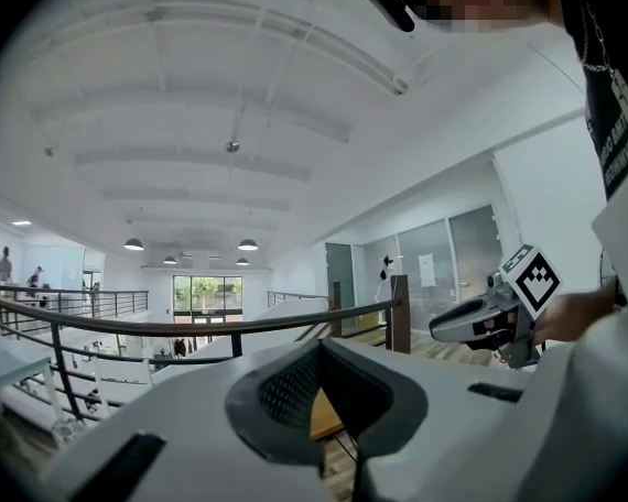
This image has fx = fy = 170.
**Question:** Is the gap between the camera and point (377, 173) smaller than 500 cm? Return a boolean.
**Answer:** true

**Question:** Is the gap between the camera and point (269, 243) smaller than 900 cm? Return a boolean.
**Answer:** true

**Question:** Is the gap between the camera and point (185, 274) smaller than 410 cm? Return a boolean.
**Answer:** false

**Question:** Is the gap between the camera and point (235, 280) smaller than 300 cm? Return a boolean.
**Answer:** false

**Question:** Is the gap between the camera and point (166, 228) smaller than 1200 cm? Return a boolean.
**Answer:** true

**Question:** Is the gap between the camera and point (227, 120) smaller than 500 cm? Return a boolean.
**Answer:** true

